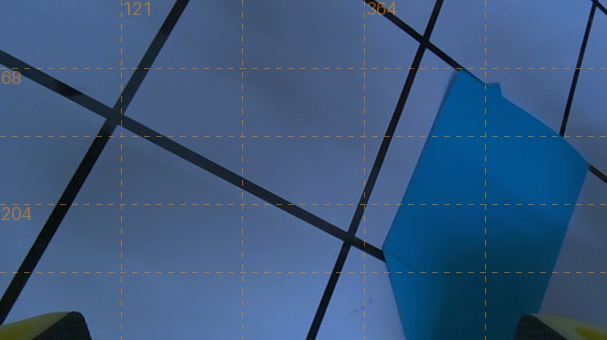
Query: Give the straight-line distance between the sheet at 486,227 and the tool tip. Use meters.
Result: 0.146 m
